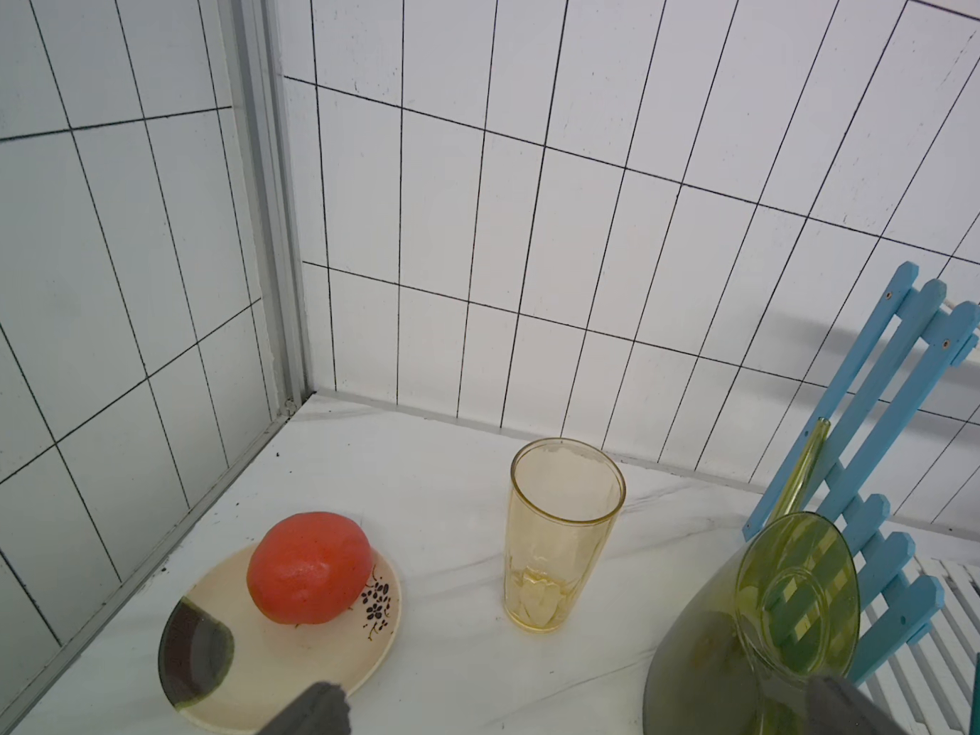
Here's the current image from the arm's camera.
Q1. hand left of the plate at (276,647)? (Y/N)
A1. N

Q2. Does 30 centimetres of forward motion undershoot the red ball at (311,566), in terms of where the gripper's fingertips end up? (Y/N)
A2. N

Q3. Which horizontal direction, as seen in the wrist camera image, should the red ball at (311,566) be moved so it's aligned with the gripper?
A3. right

